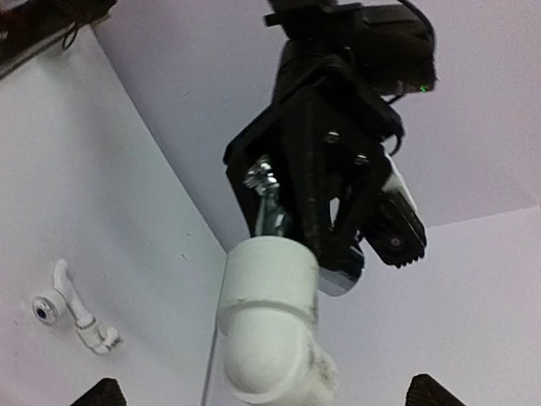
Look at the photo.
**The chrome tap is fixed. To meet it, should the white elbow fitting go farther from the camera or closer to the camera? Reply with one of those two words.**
Farther.

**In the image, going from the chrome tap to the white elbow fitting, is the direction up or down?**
Down.

